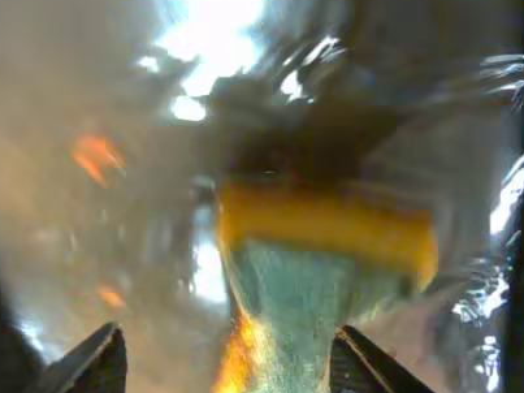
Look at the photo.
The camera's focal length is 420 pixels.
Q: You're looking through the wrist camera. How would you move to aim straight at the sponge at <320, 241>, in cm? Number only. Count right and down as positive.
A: +2.3, -1.7
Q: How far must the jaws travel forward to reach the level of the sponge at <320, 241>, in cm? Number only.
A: 1.8
